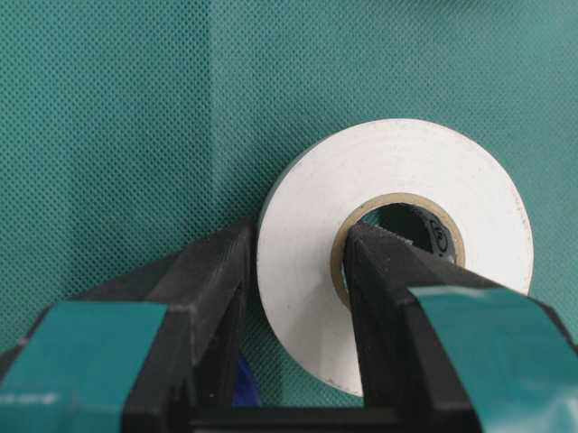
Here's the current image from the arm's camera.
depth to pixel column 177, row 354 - 0.08 meters
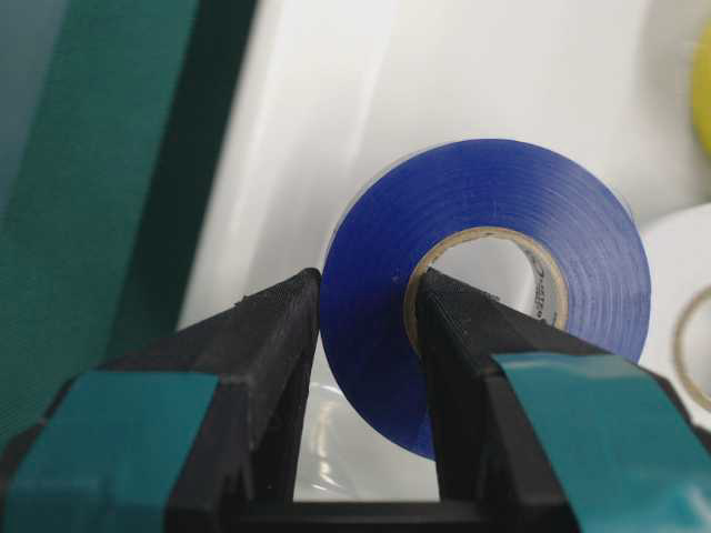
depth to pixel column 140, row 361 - 0.10 meters
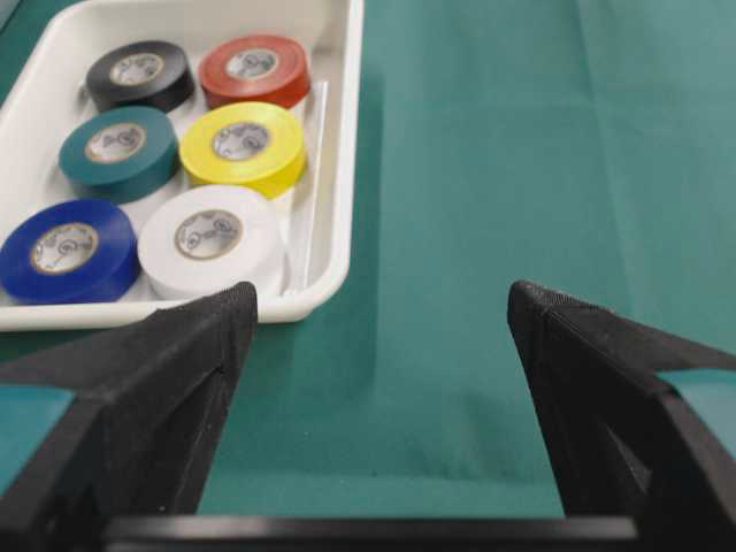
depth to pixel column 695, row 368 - 0.10 meters
